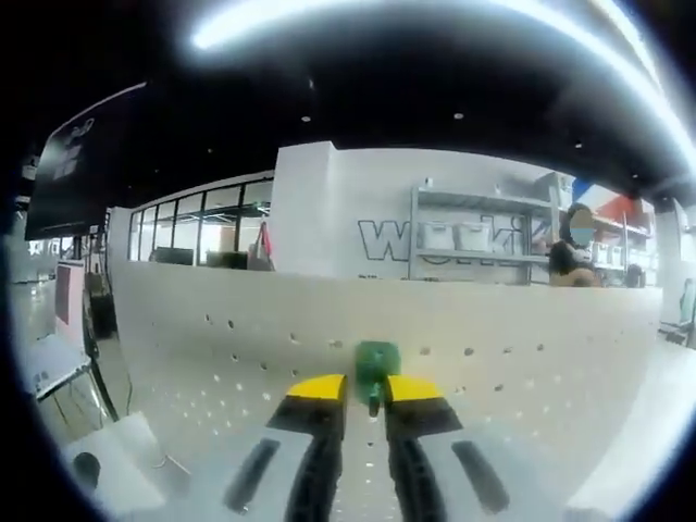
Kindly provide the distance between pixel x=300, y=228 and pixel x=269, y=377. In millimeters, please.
2589 mm
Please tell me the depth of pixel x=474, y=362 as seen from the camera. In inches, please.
4.4 in
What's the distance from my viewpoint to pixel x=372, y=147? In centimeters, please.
266.4 cm
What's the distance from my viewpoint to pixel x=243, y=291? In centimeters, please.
13.4 cm
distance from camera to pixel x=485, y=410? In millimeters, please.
110 mm
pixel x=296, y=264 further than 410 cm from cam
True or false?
false
